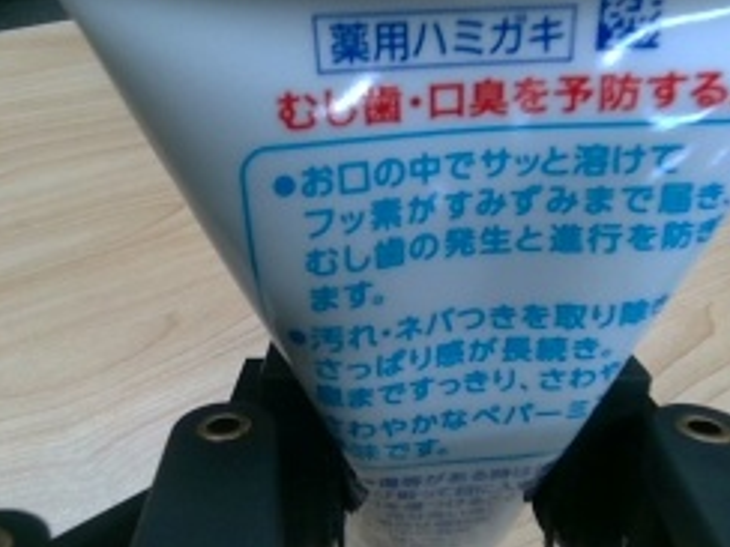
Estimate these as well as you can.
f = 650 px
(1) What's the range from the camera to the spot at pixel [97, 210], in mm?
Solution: Its depth is about 302 millimeters.
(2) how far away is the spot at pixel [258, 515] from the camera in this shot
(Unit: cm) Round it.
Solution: It's 6 centimeters away.
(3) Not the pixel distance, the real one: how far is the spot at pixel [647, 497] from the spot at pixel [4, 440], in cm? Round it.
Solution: Just about 23 centimeters.
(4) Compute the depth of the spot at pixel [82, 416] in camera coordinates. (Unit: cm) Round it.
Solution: Somewhere near 24 centimeters.
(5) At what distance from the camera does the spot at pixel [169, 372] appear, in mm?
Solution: About 255 millimeters from the camera.
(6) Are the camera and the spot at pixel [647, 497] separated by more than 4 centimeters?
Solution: yes
